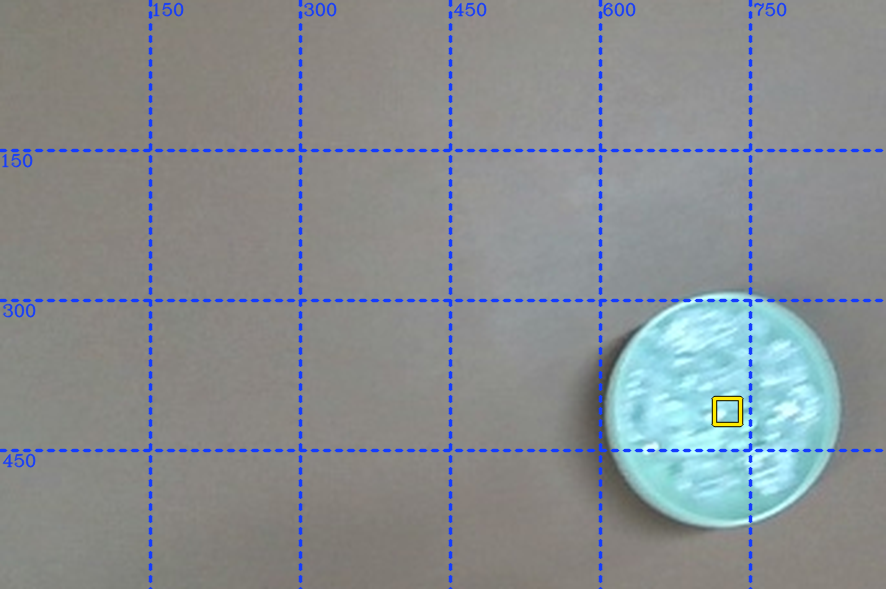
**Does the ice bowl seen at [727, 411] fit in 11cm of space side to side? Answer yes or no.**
no

